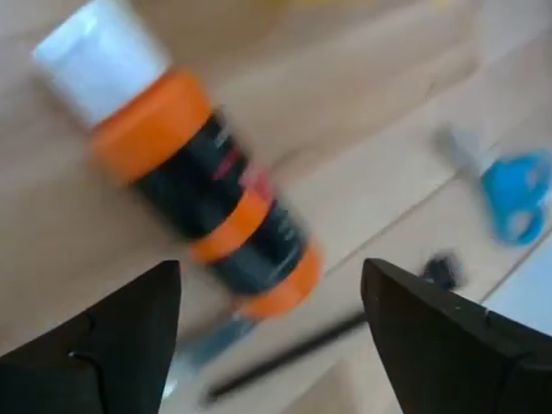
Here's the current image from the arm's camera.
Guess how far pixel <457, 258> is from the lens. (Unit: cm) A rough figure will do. 24 cm
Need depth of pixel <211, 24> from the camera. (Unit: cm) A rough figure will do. 14 cm
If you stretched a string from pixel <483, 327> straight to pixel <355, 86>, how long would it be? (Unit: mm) 129 mm
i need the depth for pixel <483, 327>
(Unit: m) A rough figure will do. 0.07 m
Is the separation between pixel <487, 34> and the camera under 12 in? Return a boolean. true
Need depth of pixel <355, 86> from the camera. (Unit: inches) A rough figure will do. 7 in
